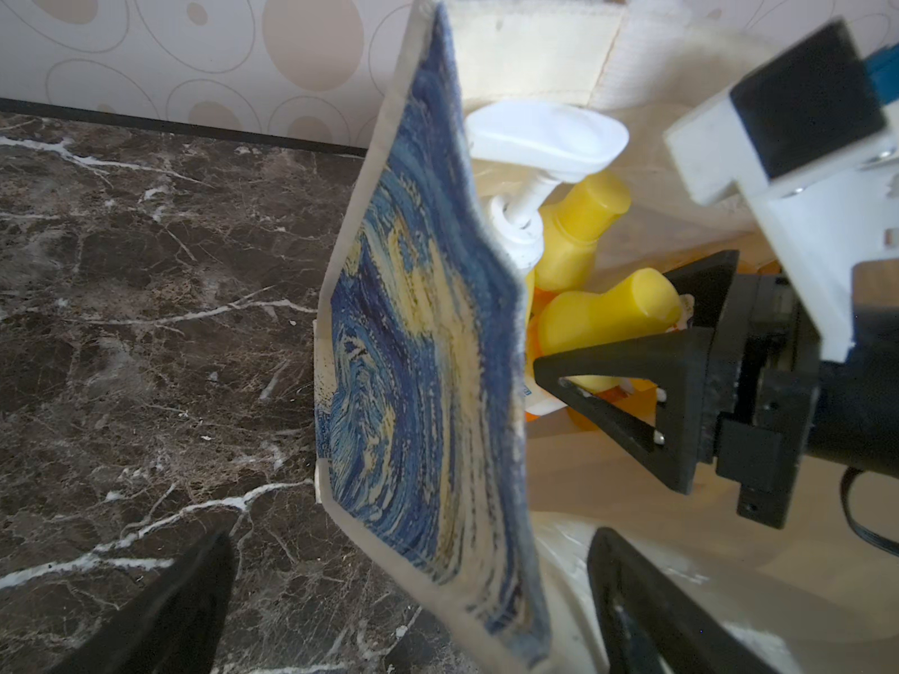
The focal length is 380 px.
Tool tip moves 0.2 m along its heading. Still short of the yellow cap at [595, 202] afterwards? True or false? false
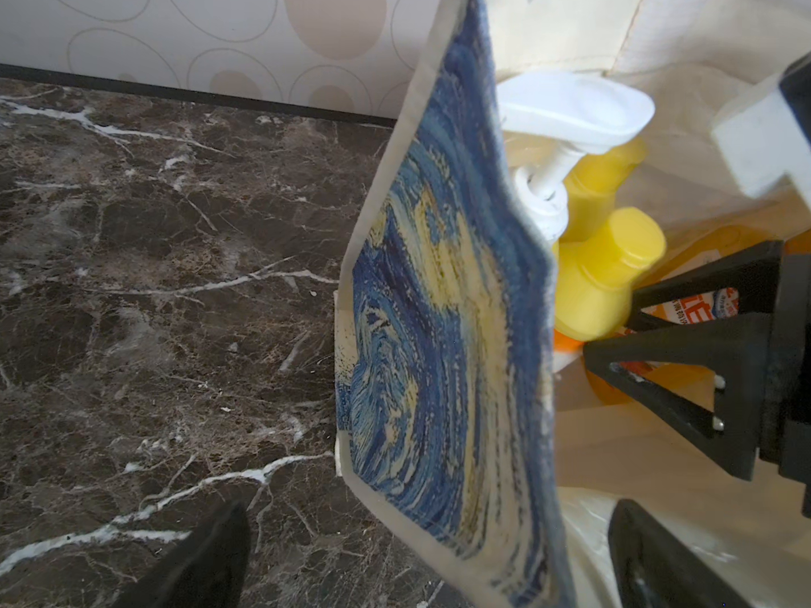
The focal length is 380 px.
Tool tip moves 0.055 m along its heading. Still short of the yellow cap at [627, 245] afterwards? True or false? true
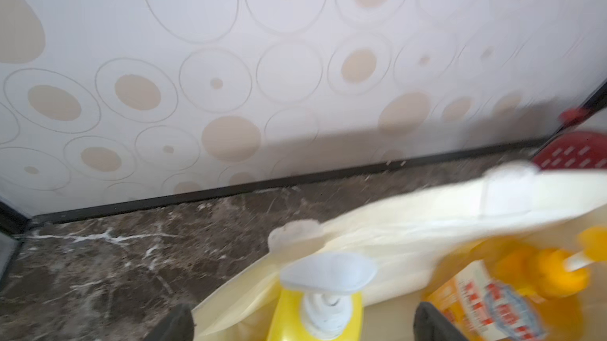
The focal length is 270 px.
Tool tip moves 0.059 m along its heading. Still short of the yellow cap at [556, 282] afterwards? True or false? true
